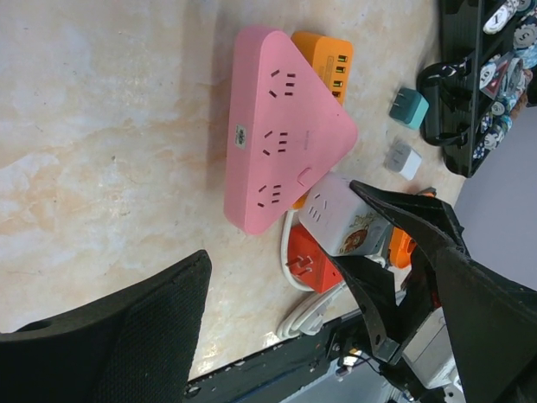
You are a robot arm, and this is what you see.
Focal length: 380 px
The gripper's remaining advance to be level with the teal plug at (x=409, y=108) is 317 mm.
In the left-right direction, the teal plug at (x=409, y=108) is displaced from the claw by 105 mm to the right.
